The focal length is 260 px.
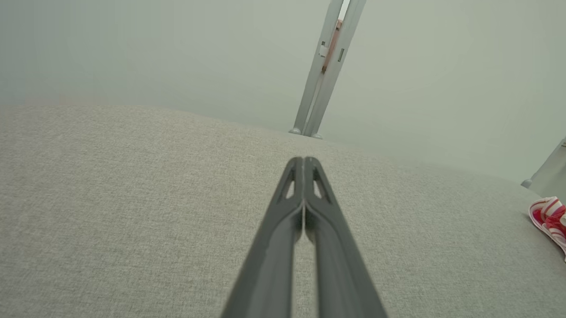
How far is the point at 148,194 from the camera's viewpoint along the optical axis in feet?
0.849

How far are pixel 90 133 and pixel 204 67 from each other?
423 mm

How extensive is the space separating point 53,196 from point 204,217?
0.437 feet

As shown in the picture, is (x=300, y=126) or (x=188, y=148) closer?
(x=188, y=148)

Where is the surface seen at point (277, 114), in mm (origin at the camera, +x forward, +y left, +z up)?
(770, 17, 133)

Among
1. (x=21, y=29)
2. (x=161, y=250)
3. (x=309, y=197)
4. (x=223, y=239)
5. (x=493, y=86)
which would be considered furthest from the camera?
(x=493, y=86)

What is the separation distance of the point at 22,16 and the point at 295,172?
0.868 m

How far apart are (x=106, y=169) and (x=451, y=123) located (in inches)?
36.19

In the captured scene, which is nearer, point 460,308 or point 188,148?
point 460,308

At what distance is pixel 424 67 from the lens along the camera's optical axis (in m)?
0.706

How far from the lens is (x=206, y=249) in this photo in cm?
22.5

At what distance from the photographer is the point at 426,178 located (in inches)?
17.53

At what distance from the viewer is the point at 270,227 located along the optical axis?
6.9cm

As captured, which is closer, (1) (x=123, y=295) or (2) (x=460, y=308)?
(1) (x=123, y=295)

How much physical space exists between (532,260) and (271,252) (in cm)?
44.1

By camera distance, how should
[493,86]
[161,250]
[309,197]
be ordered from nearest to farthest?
[309,197] < [161,250] < [493,86]

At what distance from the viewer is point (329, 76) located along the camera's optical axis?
710 mm

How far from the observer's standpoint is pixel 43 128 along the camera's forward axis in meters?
0.311

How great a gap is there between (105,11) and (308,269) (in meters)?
0.729

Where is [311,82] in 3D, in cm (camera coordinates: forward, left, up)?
(72.3, -8.2, 21.8)

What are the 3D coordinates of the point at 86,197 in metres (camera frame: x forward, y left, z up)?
(0.239, 0.180, -0.035)

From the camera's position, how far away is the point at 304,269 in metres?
0.231

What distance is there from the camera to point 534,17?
2.113ft
